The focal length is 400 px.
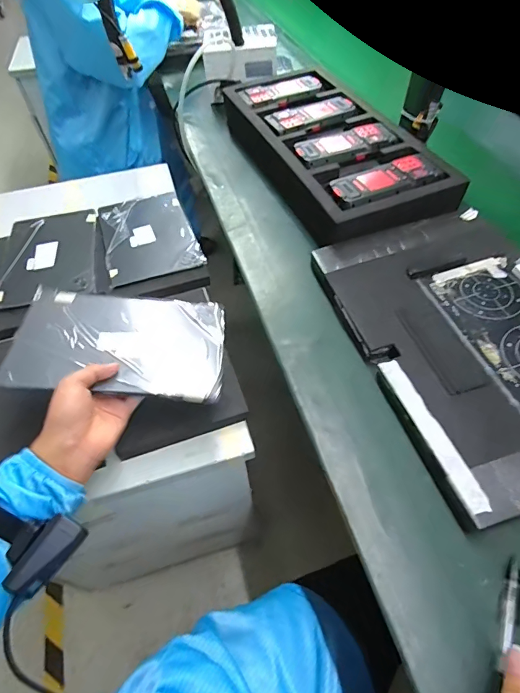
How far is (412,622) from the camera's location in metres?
0.34

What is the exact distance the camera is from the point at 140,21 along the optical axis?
0.88m

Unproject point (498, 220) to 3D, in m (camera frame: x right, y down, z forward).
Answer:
(0.602, -0.319, 1.015)

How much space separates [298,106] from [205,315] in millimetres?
444

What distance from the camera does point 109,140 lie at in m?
1.10

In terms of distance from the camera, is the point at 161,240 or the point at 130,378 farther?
the point at 161,240

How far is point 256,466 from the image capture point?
3.912 feet

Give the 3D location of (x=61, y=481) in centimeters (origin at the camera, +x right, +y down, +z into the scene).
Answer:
(-20.2, 13.7, 40.8)

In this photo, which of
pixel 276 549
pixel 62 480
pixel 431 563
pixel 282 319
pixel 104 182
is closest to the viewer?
pixel 431 563

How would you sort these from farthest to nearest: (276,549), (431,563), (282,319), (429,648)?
(276,549) > (282,319) > (431,563) > (429,648)

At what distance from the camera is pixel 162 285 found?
71.1 centimetres

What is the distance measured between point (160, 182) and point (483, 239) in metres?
0.68

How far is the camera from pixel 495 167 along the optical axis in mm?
1006

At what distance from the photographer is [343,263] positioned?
550mm

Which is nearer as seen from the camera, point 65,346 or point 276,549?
point 65,346

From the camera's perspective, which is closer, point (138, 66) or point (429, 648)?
point (429, 648)

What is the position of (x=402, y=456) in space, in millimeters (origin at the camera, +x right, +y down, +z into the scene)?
(150, 116, 425)

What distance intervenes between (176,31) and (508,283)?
95.2cm

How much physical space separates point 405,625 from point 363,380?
0.24 metres

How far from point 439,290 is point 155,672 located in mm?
551

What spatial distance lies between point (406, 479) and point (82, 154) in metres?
1.24

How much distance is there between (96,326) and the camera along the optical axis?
528 millimetres

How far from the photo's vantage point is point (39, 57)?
951 millimetres
